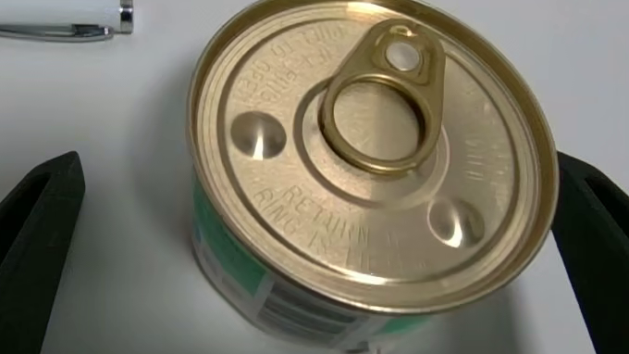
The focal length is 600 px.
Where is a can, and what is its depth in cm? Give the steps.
Pixel: (374, 152)
Opposite edges: (194, 174), (556, 158)
Size in the image = sqrt((556 - 194)**2 + (174 - 158)**2) = 362 px
Actual size ~ 6.8 cm
Depth = focal length * actual size / size in the image = 600 * 6.8 / 362 = 11.3 cm
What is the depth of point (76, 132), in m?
0.146
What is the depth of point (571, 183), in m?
0.116
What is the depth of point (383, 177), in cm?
11.0
